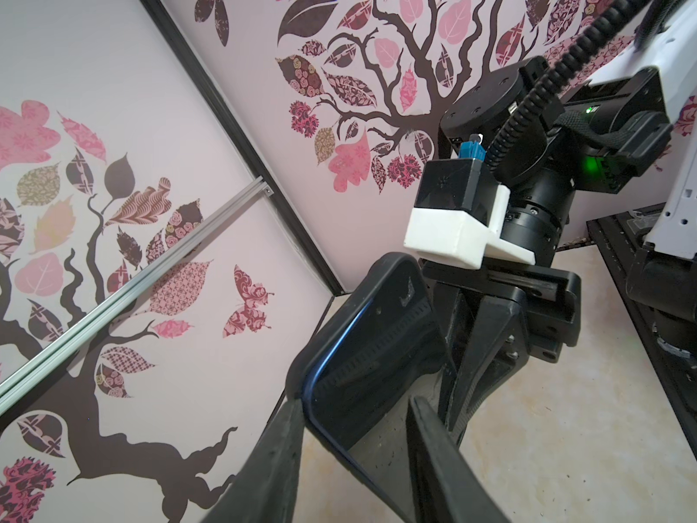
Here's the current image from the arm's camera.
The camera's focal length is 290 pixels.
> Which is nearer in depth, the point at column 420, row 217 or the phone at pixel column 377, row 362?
The phone at pixel column 377, row 362, I think.
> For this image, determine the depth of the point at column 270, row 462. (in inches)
Roughly 2.7 inches.
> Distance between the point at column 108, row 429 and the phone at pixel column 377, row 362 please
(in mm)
approx 631 millimetres
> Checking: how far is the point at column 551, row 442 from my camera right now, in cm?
Maybe 40.1 centimetres.
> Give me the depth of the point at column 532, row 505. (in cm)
Approximately 36.8 centimetres.
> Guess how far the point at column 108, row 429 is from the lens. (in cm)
The depth is 52.1 centimetres.
